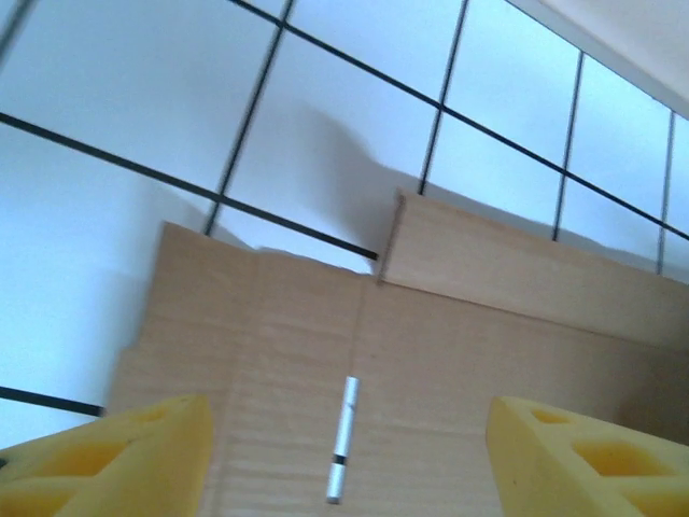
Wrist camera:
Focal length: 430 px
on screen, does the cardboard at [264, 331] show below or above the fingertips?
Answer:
above
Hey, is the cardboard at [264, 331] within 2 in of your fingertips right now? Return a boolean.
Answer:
false
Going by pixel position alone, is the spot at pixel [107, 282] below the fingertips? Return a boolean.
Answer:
false
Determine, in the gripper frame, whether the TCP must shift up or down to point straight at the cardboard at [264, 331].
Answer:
down
